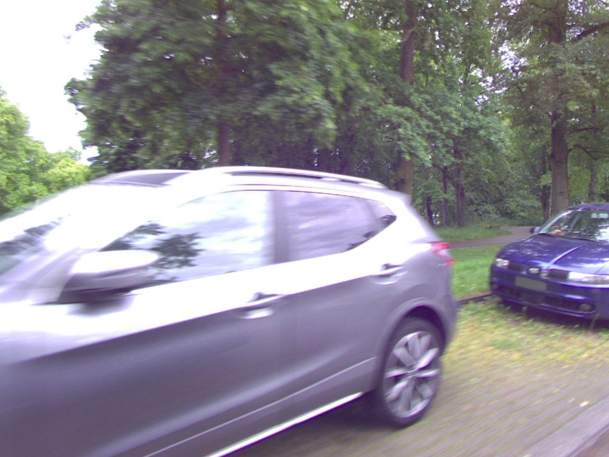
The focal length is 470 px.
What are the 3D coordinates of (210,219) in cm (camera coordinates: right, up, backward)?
(-44, 4, -227)

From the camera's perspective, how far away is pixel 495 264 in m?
6.19

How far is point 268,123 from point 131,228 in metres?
8.86

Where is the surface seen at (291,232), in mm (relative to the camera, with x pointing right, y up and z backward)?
(-69, -20, -2530)

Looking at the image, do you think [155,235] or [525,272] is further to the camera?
[525,272]

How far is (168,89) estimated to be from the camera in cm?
848

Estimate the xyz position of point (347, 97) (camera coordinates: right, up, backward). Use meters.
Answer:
(0.84, 2.45, -9.06)

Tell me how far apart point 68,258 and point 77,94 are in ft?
19.1

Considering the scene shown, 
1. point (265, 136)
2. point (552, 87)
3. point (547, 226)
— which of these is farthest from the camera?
point (552, 87)

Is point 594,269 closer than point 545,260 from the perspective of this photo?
Yes

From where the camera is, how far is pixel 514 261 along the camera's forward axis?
5884 millimetres

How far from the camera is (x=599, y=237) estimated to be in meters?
6.06

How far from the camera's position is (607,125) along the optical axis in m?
14.9

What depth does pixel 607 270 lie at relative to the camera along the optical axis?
5147mm

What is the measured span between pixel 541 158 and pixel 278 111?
113 feet

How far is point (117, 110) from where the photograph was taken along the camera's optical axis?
7950mm

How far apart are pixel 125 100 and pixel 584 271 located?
683cm

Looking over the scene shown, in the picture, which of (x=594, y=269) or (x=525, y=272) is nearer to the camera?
(x=594, y=269)

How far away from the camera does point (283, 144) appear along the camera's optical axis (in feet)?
50.8

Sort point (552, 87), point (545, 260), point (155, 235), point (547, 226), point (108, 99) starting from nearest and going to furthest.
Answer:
point (155, 235) < point (545, 260) < point (547, 226) < point (108, 99) < point (552, 87)

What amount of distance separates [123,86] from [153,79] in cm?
111

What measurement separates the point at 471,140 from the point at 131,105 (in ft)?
32.5

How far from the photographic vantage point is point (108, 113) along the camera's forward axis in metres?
8.54
